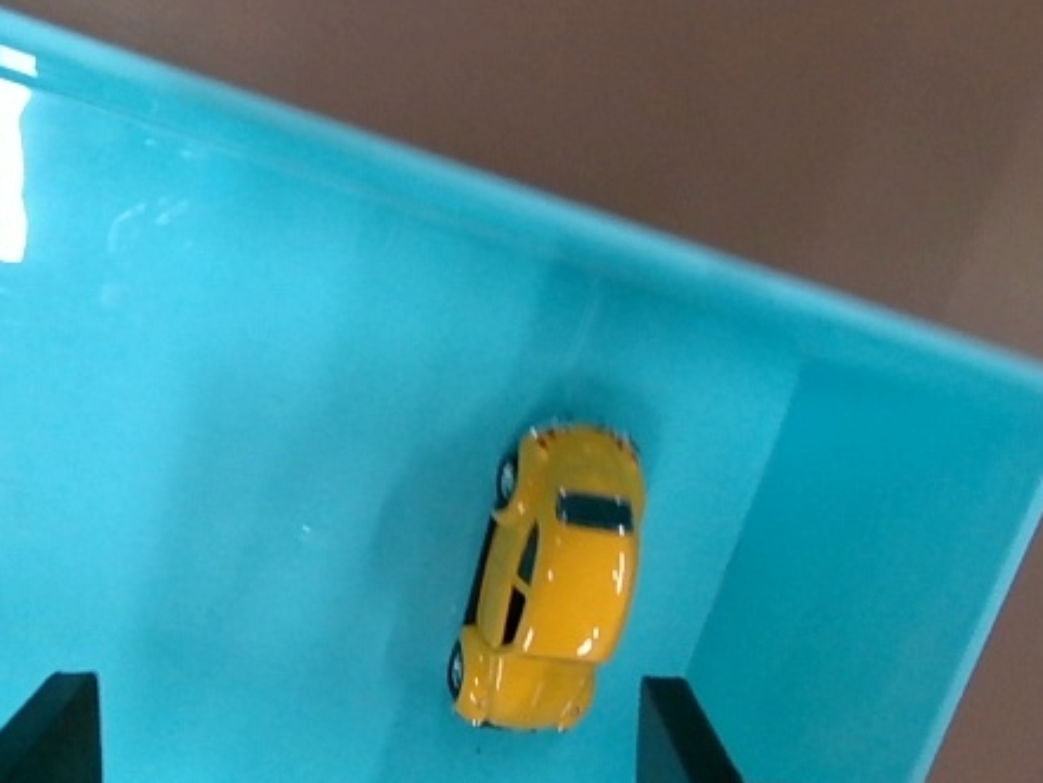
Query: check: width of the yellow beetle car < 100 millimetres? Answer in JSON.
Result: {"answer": true}
